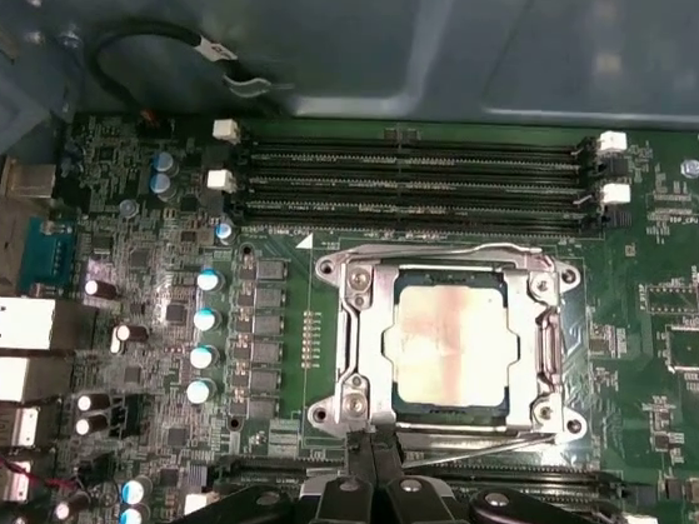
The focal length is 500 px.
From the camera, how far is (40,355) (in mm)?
168

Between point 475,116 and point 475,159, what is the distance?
0.018m

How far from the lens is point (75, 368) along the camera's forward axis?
0.188m

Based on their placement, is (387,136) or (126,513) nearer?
(126,513)

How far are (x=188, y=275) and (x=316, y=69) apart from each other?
0.092m

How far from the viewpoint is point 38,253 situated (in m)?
0.185

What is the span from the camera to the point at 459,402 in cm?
17.9

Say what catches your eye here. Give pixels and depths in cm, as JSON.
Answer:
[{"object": "cpu", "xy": [457, 344], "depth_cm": 18.2}]

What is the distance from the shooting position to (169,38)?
15.4 centimetres

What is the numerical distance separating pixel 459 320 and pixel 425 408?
0.113 feet

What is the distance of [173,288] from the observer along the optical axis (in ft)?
0.634

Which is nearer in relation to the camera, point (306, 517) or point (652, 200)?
point (306, 517)

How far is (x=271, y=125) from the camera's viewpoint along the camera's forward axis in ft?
0.672

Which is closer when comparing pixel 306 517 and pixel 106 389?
pixel 306 517

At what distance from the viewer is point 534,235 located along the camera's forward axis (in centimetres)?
19.6

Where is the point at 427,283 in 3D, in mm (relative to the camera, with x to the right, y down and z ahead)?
(29, 8, 189)

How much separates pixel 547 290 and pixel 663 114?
0.087 m

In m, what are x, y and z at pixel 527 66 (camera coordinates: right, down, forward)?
(0.060, -0.066, 0.168)
